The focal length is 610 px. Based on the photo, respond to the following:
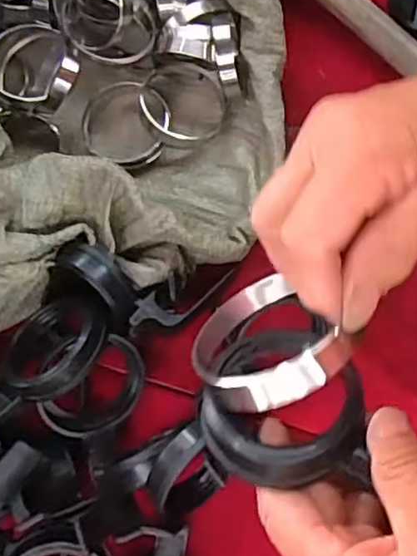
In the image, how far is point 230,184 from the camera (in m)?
0.491

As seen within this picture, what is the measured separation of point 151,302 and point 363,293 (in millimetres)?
247

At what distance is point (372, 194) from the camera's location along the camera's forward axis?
201 millimetres

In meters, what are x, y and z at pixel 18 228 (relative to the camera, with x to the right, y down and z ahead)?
(-0.128, -0.038, 0.445)

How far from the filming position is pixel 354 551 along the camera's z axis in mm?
237

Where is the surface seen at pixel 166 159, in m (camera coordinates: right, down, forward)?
(-0.034, -0.101, 0.512)

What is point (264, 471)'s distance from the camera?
10.24 inches

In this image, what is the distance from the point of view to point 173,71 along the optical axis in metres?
0.503

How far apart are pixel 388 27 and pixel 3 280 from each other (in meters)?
0.347

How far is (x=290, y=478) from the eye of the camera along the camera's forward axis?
26.2 centimetres

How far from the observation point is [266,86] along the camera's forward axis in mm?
458

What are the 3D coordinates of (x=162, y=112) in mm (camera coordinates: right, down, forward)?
(-38, -140, 506)

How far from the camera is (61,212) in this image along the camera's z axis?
1.434ft

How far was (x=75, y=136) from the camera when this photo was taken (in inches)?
20.88

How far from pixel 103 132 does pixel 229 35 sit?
0.142 m
